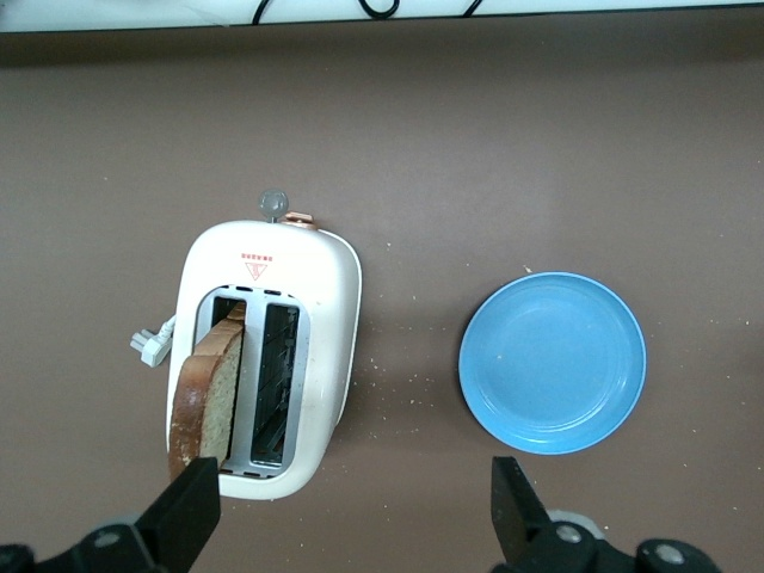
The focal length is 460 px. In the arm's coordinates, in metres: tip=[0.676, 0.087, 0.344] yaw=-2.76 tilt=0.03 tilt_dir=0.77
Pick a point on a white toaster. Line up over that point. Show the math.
White toaster: pixel (293, 271)
Spot straight below the gripper: (386, 316)
Error right in the image ≈ -0.064 m
Error up in the image ≈ 0.059 m
Image right, in the arm's axes = (cos(yaw), sin(yaw)) = (cos(-2.76), sin(-2.76)) = (-0.928, -0.372)
Image up, in the arm's axes = (-sin(yaw), cos(yaw)) = (0.372, -0.928)
Move = error right × image right + error up × image up = -0.064 × (-0.928, -0.372) + 0.059 × (0.372, -0.928) = (0.081, -0.031) m
Goal = tip + move = (0.676, 0.087) + (0.081, -0.031) = (0.757, 0.056) m
Length of the move = √(0.081² + (-0.031)²) = 0.087 m
Lined up before the move (within 0.02 m)? 0.087 ≥ 0.02, so no
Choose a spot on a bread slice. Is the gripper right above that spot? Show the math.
Bread slice: pixel (205, 390)
Spot straight below the gripper: (386, 316)
Error right in the image ≈ -0.104 m
Error up in the image ≈ -0.010 m
Image right, in the arm's axes = (cos(yaw), sin(yaw)) = (cos(-2.76), sin(-2.76)) = (-0.928, -0.372)
Image up, in the arm's axes = (-sin(yaw), cos(yaw)) = (0.372, -0.928)
Move = error right × image right + error up × image up = -0.104 × (-0.928, -0.372) + (-0.010) × (0.372, -0.928) = (0.093, 0.048) m
Goal = tip + move = (0.676, 0.087) + (0.093, 0.048) = (0.769, 0.135) m
Length of the move = √(0.093² + 0.048²) = 0.105 m
Lined up (within 0.02 m)? 0.105 ≥ 0.02, so no
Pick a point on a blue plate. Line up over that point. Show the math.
Blue plate: pixel (553, 357)
Spot straight below the gripper: (386, 316)
Error right in the image ≈ 0.182 m
Error up in the image ≈ -0.048 m
Image right, in the arm's axes = (cos(yaw), sin(yaw)) = (cos(-2.76), sin(-2.76)) = (-0.928, -0.372)
Image up, in the arm's axes = (-sin(yaw), cos(yaw)) = (0.372, -0.928)
Move = error right × image right + error up × image up = 0.182 × (-0.928, -0.372) + (-0.048) × (0.372, -0.928) = (-0.187, -0.023) m
Goal = tip + move = (0.676, 0.087) + (-0.187, -0.023) = (0.489, 0.064) m
Length of the move = √((-0.187)² + (-0.023)²) = 0.188 m
Lined up before the move (within 0.02 m)? 0.188 ≥ 0.02, so no
